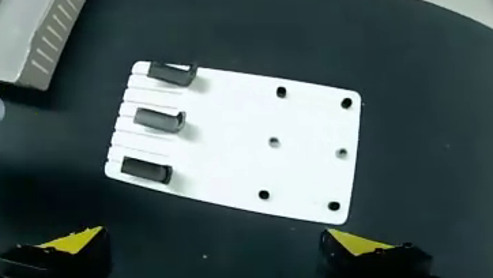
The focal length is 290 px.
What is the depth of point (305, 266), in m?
0.290
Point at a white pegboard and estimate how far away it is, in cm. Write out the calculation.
Pixel: (251, 139)
Edge pixels: (224, 205), (246, 73)
Span in pixels = sqrt((246 - 224)**2 + (205 - 73)**2) = 134 px
Physical span ~ 16.0 cm
Depth = focal length * physical span / span in pixels = 290 * 16.0 / 134 = 34.6 cm
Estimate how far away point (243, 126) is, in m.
0.334
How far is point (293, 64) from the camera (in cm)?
35.1
